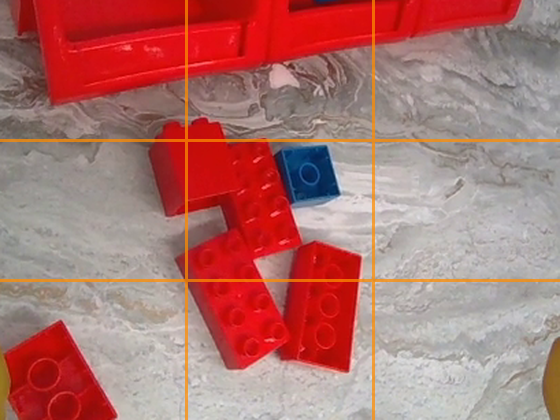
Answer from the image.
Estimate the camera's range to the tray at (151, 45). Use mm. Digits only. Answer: 256
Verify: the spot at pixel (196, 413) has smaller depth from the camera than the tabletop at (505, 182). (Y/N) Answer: Y
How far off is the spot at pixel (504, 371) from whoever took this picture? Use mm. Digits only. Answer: 362
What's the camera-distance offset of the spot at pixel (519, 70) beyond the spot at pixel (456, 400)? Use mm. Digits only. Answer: 120
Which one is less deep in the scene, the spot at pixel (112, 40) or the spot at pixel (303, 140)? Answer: spot at pixel (112, 40)
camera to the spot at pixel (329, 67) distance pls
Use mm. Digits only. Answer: 363
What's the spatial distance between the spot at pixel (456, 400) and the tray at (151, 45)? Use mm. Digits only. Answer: 273
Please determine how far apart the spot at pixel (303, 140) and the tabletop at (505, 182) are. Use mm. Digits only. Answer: 175
